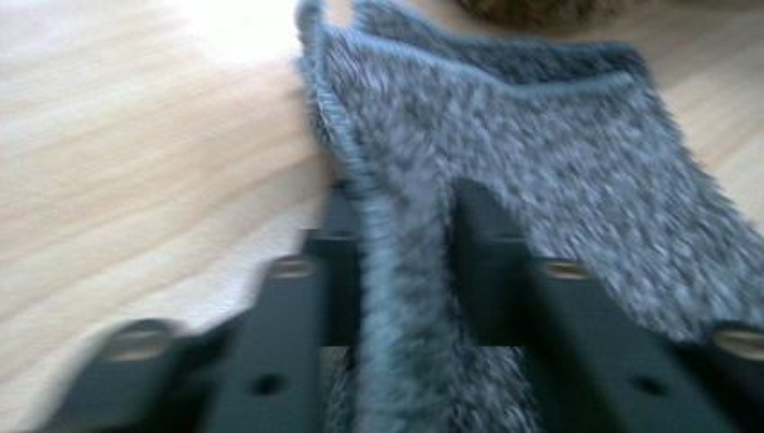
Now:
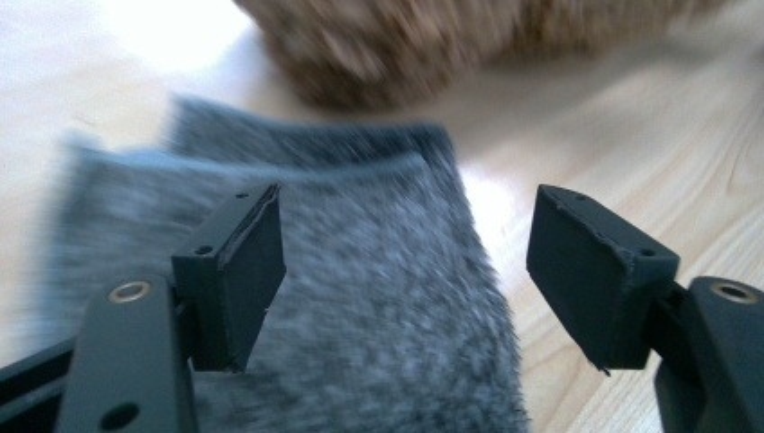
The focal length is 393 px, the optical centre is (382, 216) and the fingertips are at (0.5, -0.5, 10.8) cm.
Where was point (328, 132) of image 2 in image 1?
[512, 47]
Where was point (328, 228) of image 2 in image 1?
[540, 145]
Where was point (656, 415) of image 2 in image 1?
out of view
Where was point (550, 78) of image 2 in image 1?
[735, 11]
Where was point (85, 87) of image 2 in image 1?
out of view
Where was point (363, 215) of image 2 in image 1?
[573, 134]
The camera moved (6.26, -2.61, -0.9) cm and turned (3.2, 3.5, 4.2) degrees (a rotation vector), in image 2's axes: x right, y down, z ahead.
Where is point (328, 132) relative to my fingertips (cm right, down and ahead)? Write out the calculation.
Match in image 1: (512, 47)
Lens distortion: small
Without the rotation = (512, 47) rotated by (-3.2, -3.5, -4.2) degrees = (472, 67)
Disparity in x = 472 - 328 = 144 px
Pixels from centre = 472 - 382 = 90 px
Depth = (focal length * move right - pixels from centre * move ahead) / disparity = (393 * 6.26 - 90 * (-0.9)) / 144 = (2460.18 - (-81)) / 144 = 2541.18 / 144 = 17.6 cm
Right of the camera = (x - centre x) * depth / focal length = (328 - 382) * 17.6 / 393 = -2.4 cm
Down from the camera = (y - centre y) * depth / focal length = (132 - 216) * 17.6 / 393 = -3.8 cm
Offset = (right, down, depth) - fingertips = (-2.4, -3.8, 17.6) - (0.5, -0.5, 10.8) = (-2.9, -3.3, 6.8) cm
Between the fingers? no
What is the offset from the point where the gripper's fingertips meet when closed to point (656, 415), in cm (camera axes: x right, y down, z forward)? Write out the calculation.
Match in image 1: out of view, so can't triangulate
Depth by eye ~ 13.6 cm
Right of the camera ~ 9.6 cm
Down from the camera ~ 7.0 cm
Offset = (right, down, depth) - fingertips = (9.6, 7.0, 13.6) - (0.5, -0.5, 10.8) = (9.1, 7.5, 2.8) cm
Between the fingers? no
